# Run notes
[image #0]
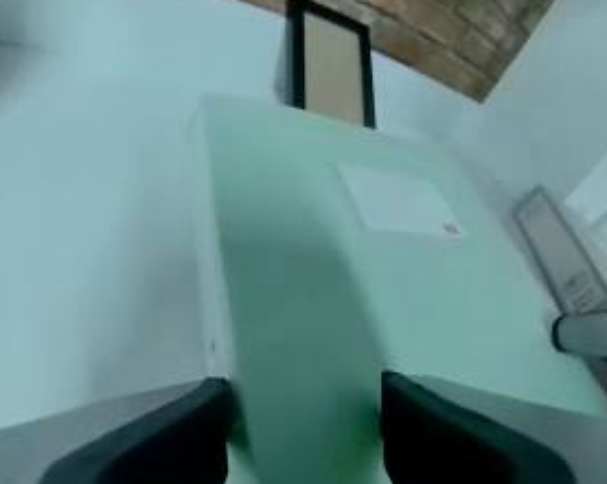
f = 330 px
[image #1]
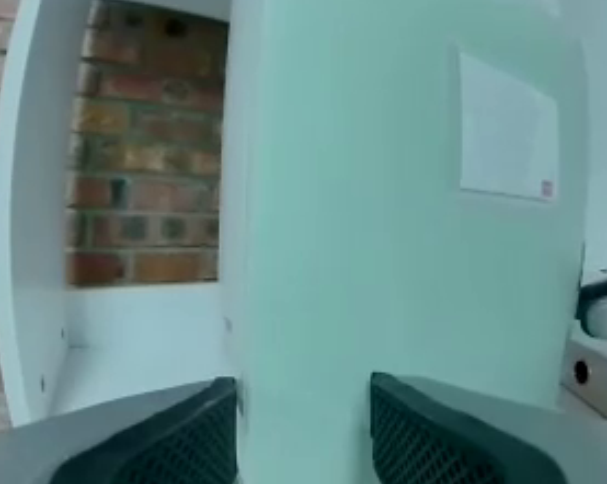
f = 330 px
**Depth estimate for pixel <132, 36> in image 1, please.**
445 mm

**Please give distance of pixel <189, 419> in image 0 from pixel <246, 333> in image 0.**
34 mm

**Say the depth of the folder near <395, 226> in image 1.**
103 mm

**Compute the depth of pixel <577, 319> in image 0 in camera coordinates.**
167 mm

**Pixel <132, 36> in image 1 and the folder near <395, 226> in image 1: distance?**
567 mm

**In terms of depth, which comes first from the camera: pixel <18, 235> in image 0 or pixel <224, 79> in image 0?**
pixel <18, 235> in image 0

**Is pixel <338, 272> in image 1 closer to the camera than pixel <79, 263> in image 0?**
yes

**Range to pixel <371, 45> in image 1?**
95 mm

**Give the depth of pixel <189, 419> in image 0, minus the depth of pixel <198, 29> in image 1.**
-420 mm

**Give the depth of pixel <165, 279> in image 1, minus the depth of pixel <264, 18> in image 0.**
222 mm

